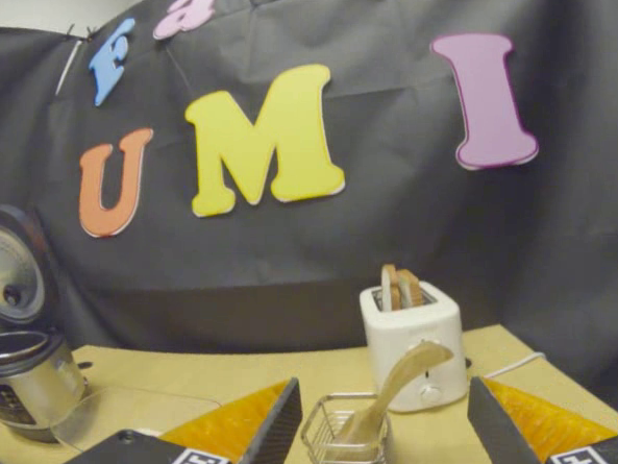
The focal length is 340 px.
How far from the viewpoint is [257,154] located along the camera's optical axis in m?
0.691

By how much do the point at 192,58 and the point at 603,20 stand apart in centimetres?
108.2

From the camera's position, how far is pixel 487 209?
55.8 cm

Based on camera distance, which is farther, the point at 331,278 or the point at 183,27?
the point at 183,27

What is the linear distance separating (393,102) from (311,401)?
0.634m

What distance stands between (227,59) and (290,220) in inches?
20.05

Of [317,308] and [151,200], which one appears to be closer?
[317,308]

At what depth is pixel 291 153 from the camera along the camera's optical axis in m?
0.666

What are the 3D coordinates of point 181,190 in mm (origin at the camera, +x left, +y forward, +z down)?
(306, 751, -109)

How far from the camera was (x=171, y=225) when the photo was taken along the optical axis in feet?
2.460

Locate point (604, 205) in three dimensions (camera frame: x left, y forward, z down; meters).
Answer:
(-0.570, 0.463, -0.063)

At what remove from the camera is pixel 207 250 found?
72.3 centimetres

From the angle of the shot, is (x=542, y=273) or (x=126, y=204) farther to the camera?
(x=126, y=204)

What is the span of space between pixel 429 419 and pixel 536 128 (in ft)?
2.001

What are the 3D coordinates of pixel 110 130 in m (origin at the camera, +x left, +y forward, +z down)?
(0.609, 0.824, -0.328)

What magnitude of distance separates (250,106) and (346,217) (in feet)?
1.191

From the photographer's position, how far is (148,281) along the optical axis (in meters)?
0.756

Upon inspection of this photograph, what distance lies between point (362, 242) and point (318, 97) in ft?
1.164

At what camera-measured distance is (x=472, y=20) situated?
55.0cm

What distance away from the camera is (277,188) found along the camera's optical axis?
67.5cm

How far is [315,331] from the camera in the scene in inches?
26.90
